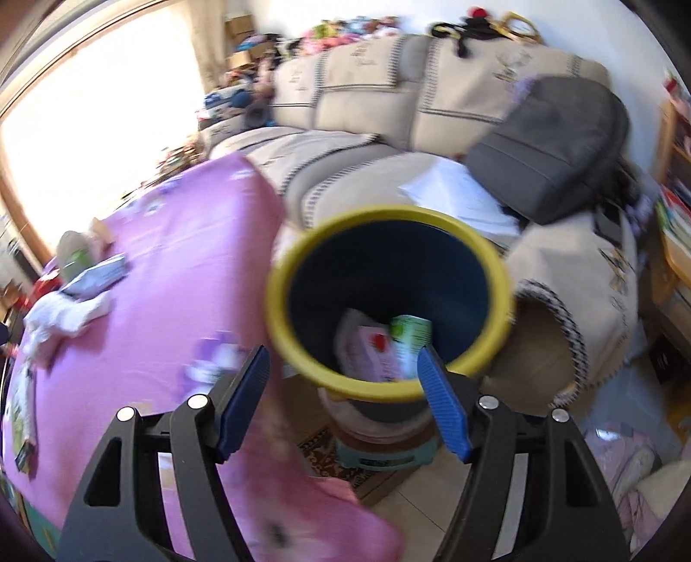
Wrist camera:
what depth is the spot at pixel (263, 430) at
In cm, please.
15 cm.
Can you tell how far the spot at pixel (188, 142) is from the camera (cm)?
221 cm.
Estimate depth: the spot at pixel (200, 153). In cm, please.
216 cm.
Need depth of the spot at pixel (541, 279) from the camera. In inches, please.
11 in.
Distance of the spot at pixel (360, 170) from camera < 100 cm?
Yep.
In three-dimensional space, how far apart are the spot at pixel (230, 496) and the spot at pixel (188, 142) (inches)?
122 in.
